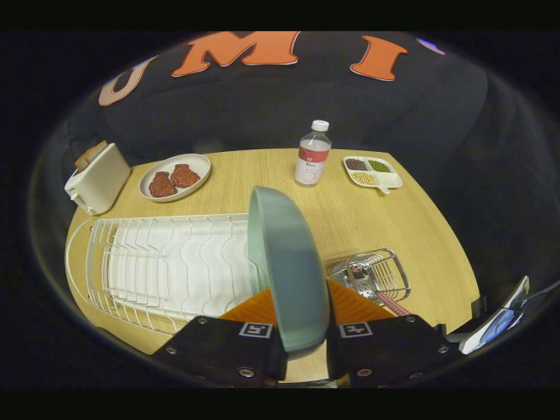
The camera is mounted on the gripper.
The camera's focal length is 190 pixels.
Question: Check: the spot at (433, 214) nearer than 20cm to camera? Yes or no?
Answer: no

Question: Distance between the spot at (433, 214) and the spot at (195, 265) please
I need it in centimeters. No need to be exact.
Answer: 58cm

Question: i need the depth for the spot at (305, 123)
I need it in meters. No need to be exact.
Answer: 0.51m

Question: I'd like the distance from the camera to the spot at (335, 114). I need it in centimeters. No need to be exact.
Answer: 48cm

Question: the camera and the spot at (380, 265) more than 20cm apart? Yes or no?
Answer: yes

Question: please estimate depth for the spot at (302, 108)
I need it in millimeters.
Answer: 464mm

